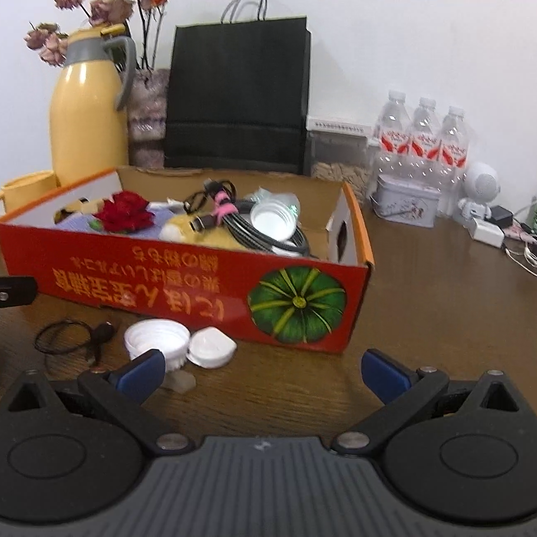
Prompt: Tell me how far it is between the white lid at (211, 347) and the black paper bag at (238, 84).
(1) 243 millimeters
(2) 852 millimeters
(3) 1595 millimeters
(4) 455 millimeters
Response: (4)

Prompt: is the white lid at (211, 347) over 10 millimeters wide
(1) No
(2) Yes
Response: (2)

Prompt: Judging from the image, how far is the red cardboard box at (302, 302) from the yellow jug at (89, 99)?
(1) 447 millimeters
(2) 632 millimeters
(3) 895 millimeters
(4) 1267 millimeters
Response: (1)

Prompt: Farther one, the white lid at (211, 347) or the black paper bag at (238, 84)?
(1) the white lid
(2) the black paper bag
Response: (2)

